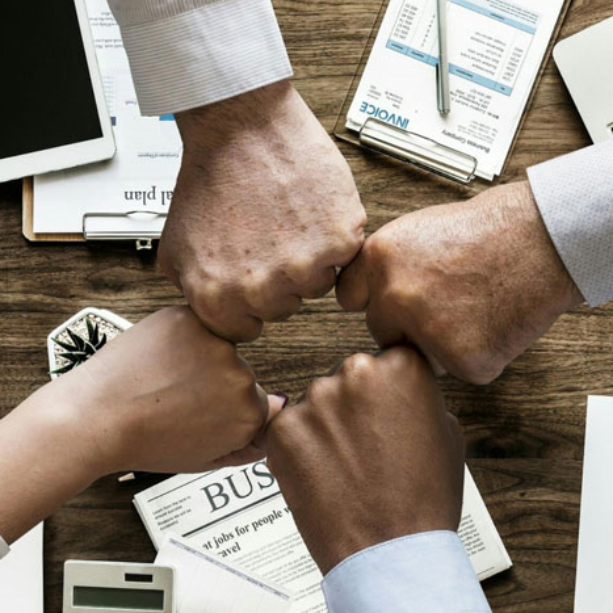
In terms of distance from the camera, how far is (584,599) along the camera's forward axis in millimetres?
1065

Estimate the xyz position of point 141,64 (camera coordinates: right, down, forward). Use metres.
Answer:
(-0.16, -0.23, 0.93)

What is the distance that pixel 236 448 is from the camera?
98 centimetres

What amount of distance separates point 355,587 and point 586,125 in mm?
560

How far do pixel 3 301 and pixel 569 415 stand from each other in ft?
2.10

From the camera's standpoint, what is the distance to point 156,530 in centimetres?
108

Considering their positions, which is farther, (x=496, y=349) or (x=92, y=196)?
(x=92, y=196)

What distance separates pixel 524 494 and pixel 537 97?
17.3 inches

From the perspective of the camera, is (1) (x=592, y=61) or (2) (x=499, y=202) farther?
(1) (x=592, y=61)

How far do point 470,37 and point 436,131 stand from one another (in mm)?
112

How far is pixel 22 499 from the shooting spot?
0.90 meters

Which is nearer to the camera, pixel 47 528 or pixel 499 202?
pixel 499 202

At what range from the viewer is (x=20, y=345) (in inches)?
43.4

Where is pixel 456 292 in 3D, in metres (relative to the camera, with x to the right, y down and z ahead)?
(0.14, -0.01, 0.90)

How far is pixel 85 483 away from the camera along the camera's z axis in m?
0.95

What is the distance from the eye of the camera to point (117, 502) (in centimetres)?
109

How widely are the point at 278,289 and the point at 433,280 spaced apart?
0.15 meters

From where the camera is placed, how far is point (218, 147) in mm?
935

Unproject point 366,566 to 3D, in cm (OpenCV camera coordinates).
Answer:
(5, 22, 84)

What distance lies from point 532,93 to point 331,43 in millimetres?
231

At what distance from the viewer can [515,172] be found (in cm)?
109
